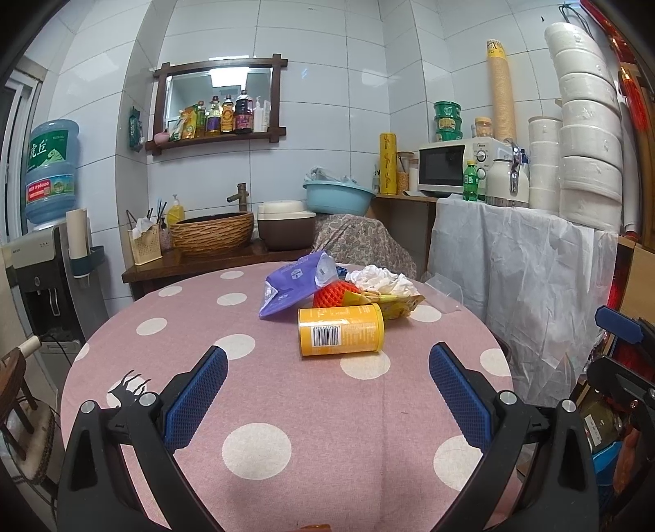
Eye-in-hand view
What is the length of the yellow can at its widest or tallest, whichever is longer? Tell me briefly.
Around 11.1 centimeters long.
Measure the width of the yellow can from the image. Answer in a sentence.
It's about 6.5 centimeters across.
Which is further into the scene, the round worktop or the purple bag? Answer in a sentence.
That's the purple bag.
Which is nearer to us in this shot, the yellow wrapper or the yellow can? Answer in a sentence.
I'd say the yellow can.
